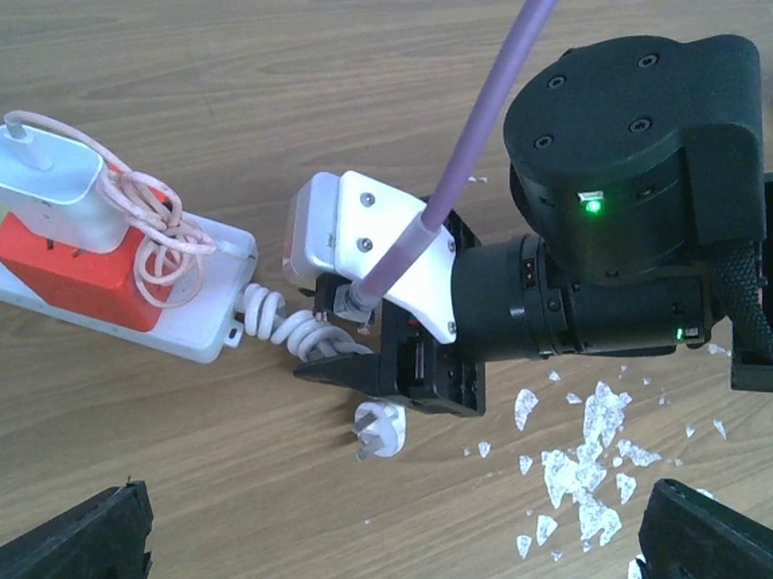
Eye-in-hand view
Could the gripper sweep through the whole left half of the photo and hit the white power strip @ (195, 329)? yes
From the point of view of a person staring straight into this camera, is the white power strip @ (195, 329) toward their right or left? right
